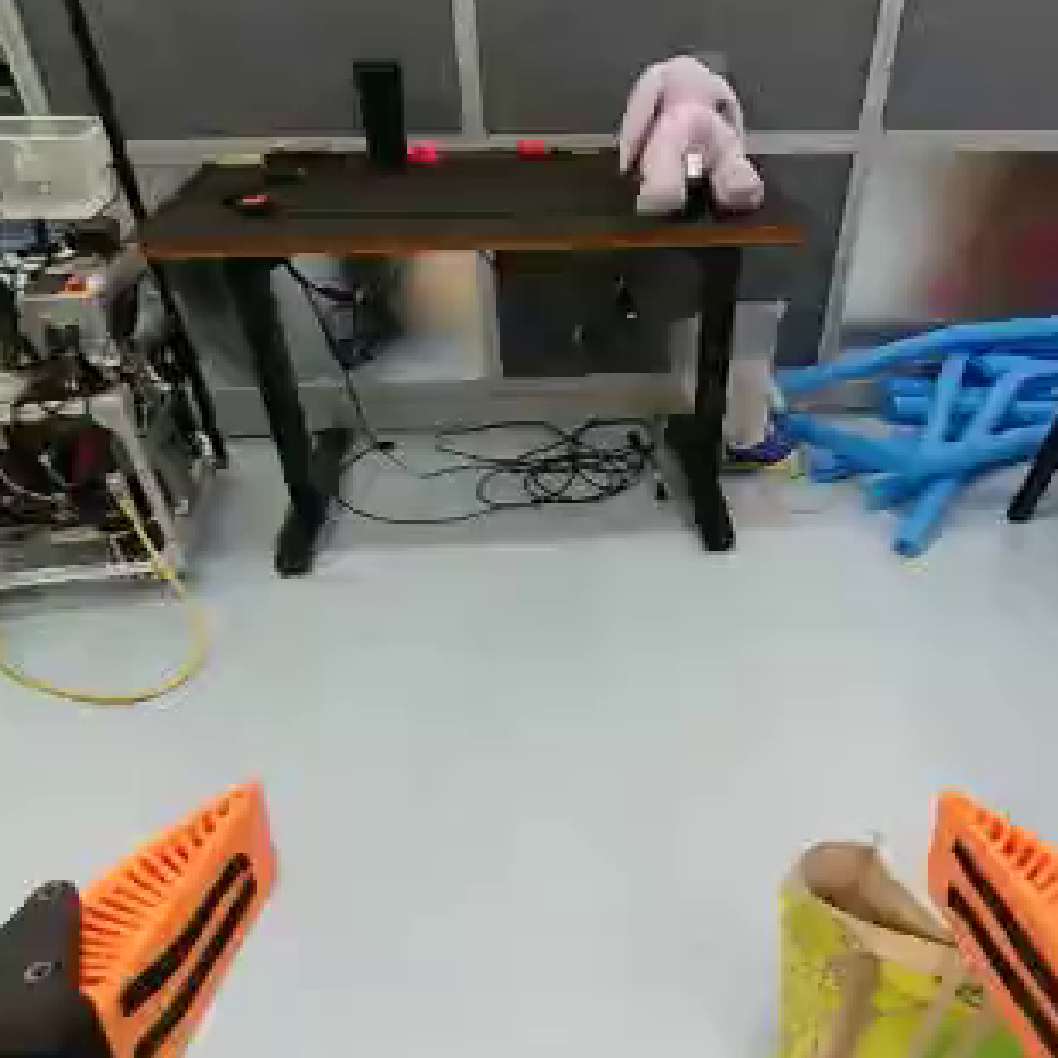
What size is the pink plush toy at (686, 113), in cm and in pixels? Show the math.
Actual size ≈ 24.2 cm
Edges: (684, 55), (691, 202)
Apparent size = √((691 - 684)² + (202 - 55)²) = 147 px
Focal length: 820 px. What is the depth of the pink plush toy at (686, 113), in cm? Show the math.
Depth = focal length · actual size / apparent size = 820 · 24.2 / 147 = 135.0 cm
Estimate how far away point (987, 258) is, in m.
2.023
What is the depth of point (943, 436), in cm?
184.2
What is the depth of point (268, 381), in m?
1.576
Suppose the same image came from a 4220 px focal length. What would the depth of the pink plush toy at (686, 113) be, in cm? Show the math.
Depth = focal length · actual size / apparent size = 4220 · 24.2 / 147 = 694.7 cm
